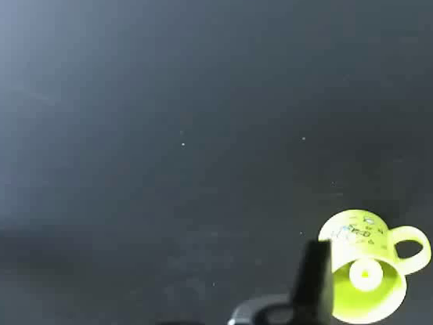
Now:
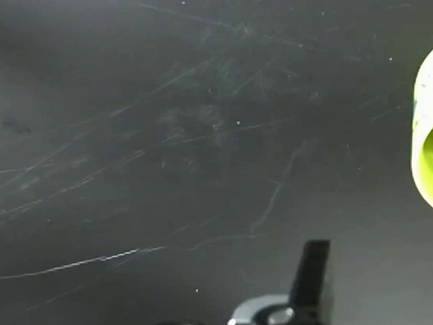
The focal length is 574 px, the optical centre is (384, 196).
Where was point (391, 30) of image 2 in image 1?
[298, 218]
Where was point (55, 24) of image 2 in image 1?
[93, 249]
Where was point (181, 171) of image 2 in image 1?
[178, 320]
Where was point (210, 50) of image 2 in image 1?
[191, 246]
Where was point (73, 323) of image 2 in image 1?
out of view
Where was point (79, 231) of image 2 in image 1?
out of view
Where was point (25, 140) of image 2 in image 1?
[72, 320]
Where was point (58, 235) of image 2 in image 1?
out of view
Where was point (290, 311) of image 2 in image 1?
on the gripper
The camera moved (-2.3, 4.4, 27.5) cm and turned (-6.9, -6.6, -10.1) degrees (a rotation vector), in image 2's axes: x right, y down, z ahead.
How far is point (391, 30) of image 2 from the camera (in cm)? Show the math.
In image 1: (298, 218)
Lens distortion: small
Corrected for the turn = (298, 218) rotated by (6.9, 6.6, 10.1) degrees = (368, 140)
Shift in y = 140 - 30 = 110 px
Pixels from centre = 140 - 196 = -56 px
Depth = (focal length × move down - pixels from centre × move ahead) / shift = (574 × 4.4 - (-56) × 27.5) / 110 = (2525.6 - (-1540)) / 110 = 4065.6 / 110 = 37.0 cm
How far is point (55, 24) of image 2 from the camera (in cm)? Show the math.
In image 1: (93, 249)
Lens distortion: small
Corrected for the turn = (93, 249) rotated by (6.9, 6.6, 10.1) degrees = (173, 135)
Shift in x = 173 - 55 = 118 px
Pixels from centre = 173 - 384 = -211 px
Depth = (focal length × move right - pixels from centre × move ahead) / shift = (574 × (-2.3) - (-211) × 27.5) / 118 = (-1320.2 - (-5802.5)) / 118 = 4482.3 / 118 = 38.0 cm
